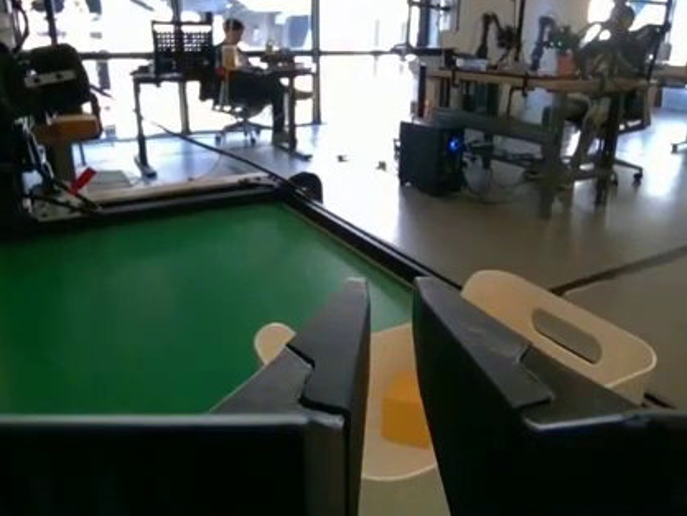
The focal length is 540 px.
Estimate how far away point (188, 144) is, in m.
4.49
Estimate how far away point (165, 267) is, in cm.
58.1
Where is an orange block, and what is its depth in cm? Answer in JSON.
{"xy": [404, 419], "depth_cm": 33.3}
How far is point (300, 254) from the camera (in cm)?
62.4
